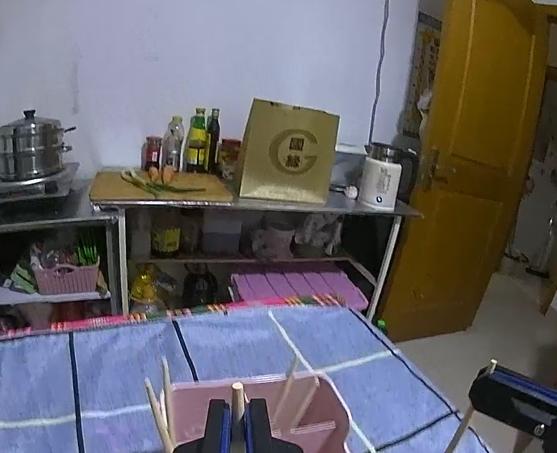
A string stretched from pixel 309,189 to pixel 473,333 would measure 1.53 m.
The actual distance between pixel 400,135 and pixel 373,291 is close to 0.82 m.
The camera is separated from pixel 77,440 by 0.33 m.
